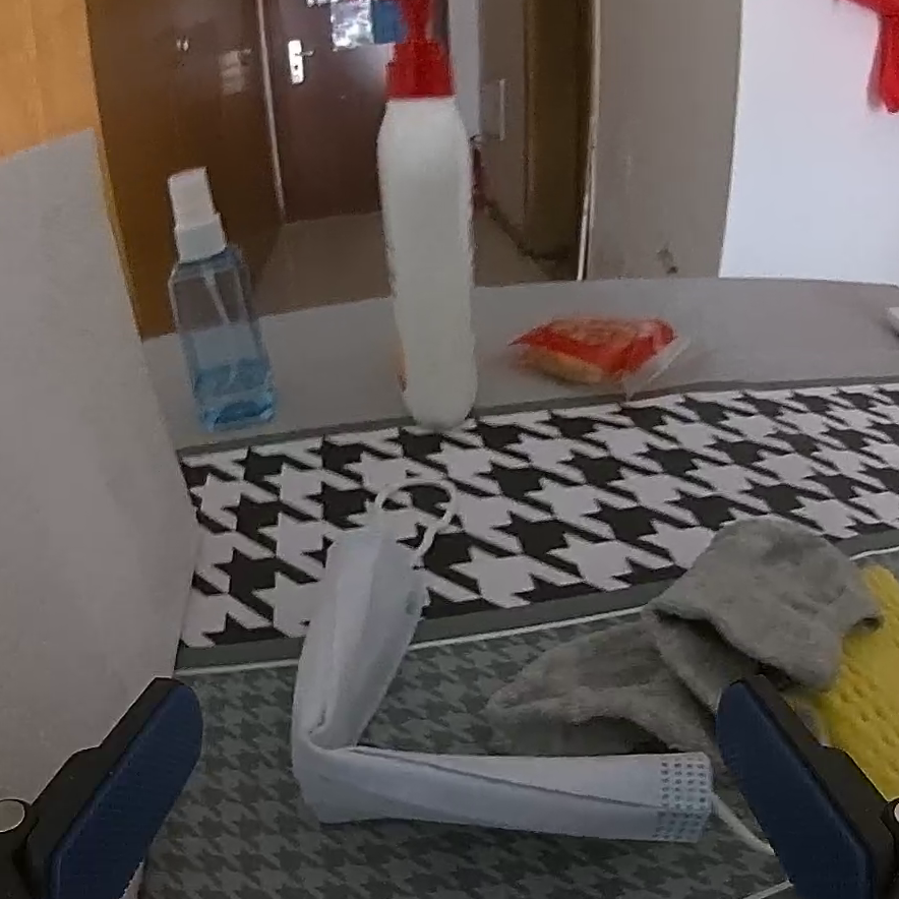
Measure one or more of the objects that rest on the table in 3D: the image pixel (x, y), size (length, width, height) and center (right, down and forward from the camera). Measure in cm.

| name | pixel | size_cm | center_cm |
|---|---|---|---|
| white face mask | [373, 592] | [12.4, 7.5, 4.6] | [-0.3, 6.7, 14.6] |

